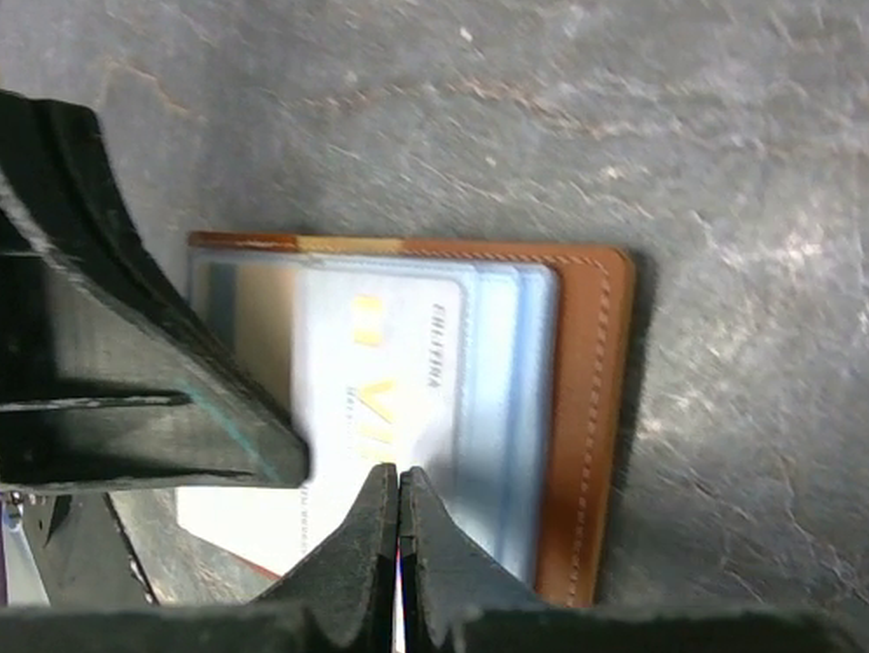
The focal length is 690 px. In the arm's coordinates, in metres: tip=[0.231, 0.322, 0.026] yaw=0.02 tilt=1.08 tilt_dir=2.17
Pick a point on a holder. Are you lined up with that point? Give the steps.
Holder: at (585, 416)
Spot straight below the gripper: (451, 471)
Error right in the picture ≈ 0.039 m
Error up in the picture ≈ 0.015 m
Picture right, in the arm's axes = (cos(yaw), sin(yaw)) = (cos(0.02), sin(0.02)) = (1.000, 0.020)
Picture up, in the arm's axes = (-sin(yaw), cos(yaw)) = (-0.020, 1.000)
Move = error right * picture right + error up * picture up = 0.039 * (1.000, 0.020) + 0.015 * (-0.020, 1.000) = (0.039, 0.016) m
Goal = tip + move = (0.231, 0.322) + (0.039, 0.016) = (0.270, 0.338) m
Length of the move = sqrt(0.039^2 + 0.016^2) = 0.042 m
Lined up (within 0.02 m)? 0.042 >= 0.02, so no
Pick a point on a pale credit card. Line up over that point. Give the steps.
Pale credit card: at (377, 355)
Spot straight below the gripper: (451, 471)
Error right in the picture ≈ -0.013 m
Error up in the picture ≈ 0.028 m
Picture right, in the arm's axes = (cos(yaw), sin(yaw)) = (cos(0.02), sin(0.02)) = (1.000, 0.020)
Picture up, in the arm's axes = (-sin(yaw), cos(yaw)) = (-0.020, 1.000)
Move = error right * picture right + error up * picture up = -0.013 * (1.000, 0.020) + 0.028 * (-0.020, 1.000) = (-0.014, 0.028) m
Goal = tip + move = (0.231, 0.322) + (-0.014, 0.028) = (0.217, 0.350) m
Length of the move = sqrt((-0.014)^2 + 0.028^2) = 0.031 m
Lined up already (within 0.02 m)? 0.031 >= 0.02, so no
